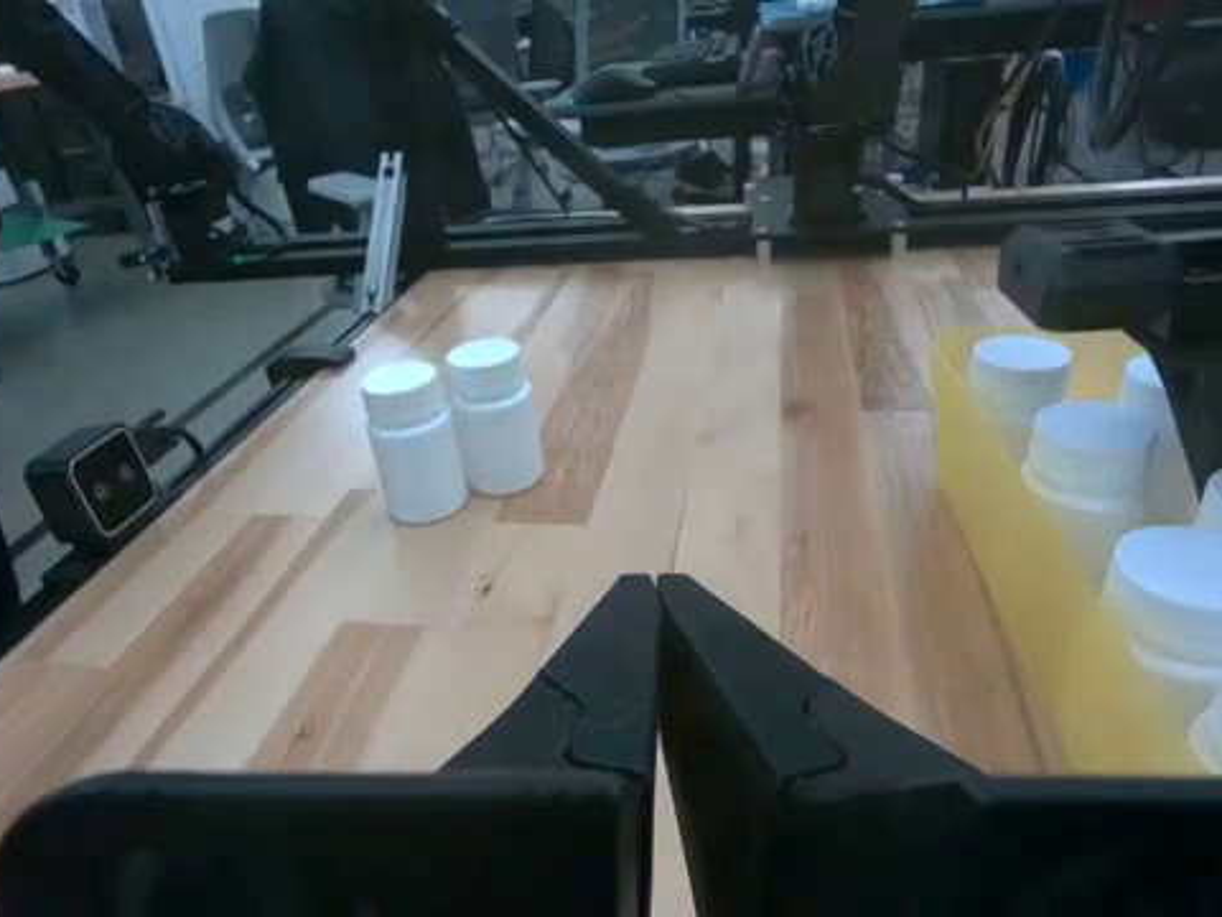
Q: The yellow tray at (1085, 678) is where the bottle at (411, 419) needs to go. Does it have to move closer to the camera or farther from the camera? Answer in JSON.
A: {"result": "closer"}
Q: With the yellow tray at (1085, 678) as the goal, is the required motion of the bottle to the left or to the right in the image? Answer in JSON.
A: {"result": "right"}
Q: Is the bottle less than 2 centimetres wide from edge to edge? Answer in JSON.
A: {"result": false}
